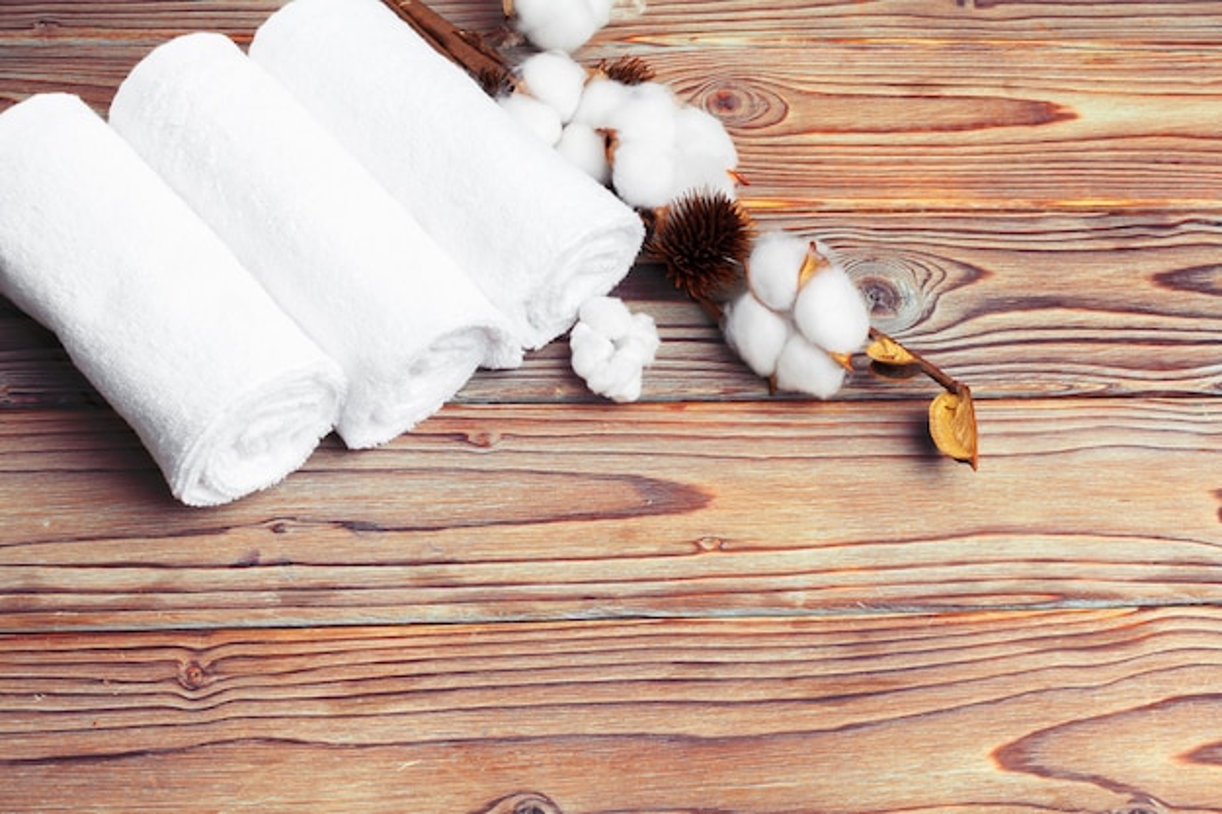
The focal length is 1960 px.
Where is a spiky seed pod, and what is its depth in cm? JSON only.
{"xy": [703, 244], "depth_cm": 93.0}
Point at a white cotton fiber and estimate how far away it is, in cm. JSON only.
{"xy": [613, 348], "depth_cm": 92.9}
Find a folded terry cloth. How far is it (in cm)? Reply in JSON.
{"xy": [313, 233], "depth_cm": 87.6}
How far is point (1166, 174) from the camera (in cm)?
103.9
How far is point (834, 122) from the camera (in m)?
1.043
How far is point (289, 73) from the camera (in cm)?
93.9
